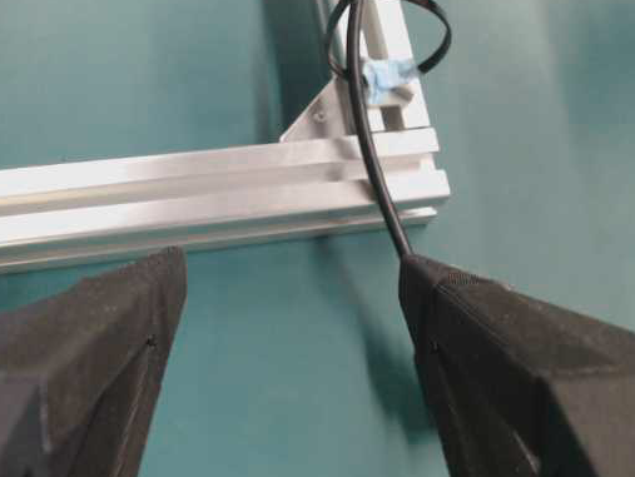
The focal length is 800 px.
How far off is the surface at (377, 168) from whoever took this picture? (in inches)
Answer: 11.8 in.
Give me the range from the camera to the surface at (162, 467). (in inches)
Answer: 11.2 in.
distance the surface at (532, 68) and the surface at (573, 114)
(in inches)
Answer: 1.1 in.
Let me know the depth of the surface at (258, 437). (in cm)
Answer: 29.4 cm.
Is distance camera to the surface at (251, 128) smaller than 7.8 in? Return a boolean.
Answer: False
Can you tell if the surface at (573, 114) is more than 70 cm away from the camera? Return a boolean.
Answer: False
